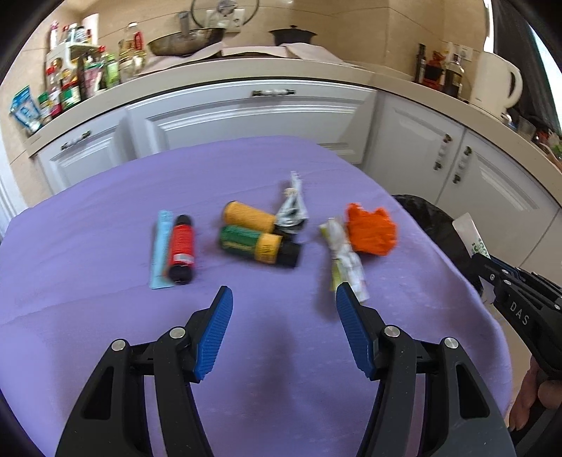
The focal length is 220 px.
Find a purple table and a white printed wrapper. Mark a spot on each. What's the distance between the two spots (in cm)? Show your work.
Purple table: at (105, 218), depth ≈ 20.8 cm
White printed wrapper: at (346, 260), depth ≈ 16.0 cm
Offset in the image plane ≈ 28.4 cm
Depth offset = 20.8 - 16.0 = 4.8 cm
Straight-line distance = √(offset in the image plane² + depth offset²) = √(28.4² + 4.8²) = 28.8 cm
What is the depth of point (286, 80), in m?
0.47
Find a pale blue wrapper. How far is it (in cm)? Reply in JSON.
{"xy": [161, 251], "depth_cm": 16.8}
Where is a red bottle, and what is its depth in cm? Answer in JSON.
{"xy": [181, 248], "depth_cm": 15.7}
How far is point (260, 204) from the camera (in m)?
0.23
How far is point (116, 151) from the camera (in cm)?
43.9
